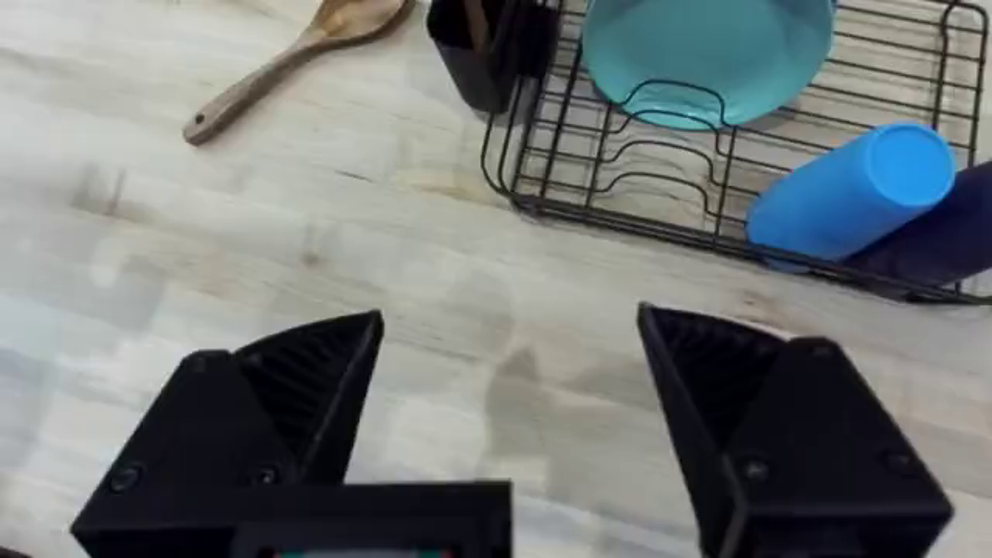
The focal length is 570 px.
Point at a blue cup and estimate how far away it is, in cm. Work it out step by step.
Position in the image: (845, 196)
Edge pixels: (763, 246), (946, 144)
Apparent size = sqrt((946 - 763)^2 + (246 - 144)^2) = 210 px
Physical size ≈ 13.7 cm
Depth = focal length * physical size / apparent size = 570 * 13.7 / 210 = 37.2 cm
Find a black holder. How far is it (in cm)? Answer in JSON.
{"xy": [489, 56], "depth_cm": 39.5}
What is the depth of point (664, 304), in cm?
48.1
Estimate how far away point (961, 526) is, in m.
0.436
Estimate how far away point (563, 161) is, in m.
0.509
